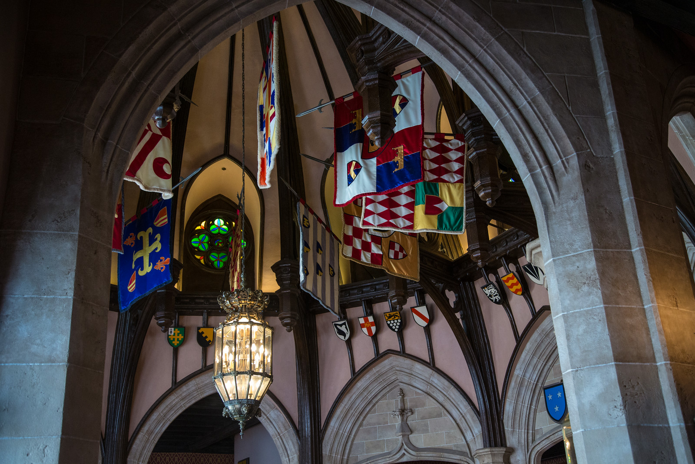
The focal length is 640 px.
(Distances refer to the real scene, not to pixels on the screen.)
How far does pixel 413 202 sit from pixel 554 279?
114 inches

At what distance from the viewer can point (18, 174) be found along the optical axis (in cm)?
314

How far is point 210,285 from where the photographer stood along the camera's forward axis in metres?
11.1

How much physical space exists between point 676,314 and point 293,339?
7.56 m

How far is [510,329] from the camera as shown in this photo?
30.0ft

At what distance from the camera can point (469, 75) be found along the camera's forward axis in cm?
404

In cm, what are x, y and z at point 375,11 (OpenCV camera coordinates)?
(18, -143, 414)

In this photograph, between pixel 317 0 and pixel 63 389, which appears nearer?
pixel 63 389

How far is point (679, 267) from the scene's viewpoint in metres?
3.73

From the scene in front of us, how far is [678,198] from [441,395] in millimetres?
4647

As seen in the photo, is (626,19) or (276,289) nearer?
(626,19)

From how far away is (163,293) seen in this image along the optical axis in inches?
360

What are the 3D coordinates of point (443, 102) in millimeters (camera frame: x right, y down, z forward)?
(1084, -1453, 7191)

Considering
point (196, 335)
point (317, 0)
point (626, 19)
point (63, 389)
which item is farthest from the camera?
point (196, 335)

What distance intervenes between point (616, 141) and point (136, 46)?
2.83 metres

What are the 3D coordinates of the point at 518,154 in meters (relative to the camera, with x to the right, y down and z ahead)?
(1.04, -0.47, 3.89)

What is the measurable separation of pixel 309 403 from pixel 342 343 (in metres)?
1.10

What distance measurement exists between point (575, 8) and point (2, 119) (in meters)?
3.48

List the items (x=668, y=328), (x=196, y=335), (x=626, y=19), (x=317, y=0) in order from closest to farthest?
(x=668, y=328)
(x=626, y=19)
(x=317, y=0)
(x=196, y=335)

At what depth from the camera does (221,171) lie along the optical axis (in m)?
11.0

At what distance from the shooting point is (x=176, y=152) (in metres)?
9.50

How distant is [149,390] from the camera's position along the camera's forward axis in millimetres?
9922

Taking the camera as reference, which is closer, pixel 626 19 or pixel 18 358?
pixel 18 358
